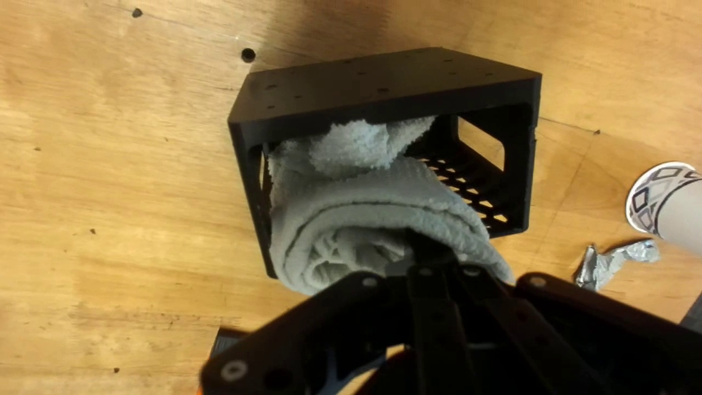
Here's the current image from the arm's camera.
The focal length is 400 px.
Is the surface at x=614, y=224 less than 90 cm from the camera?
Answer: yes
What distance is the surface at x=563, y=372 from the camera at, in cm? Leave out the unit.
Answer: 7.6
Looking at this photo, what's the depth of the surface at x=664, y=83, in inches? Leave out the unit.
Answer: 13.1
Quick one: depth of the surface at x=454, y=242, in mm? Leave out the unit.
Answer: 146
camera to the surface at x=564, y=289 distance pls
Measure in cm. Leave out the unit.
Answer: 11.6
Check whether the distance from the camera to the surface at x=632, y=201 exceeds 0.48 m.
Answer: no
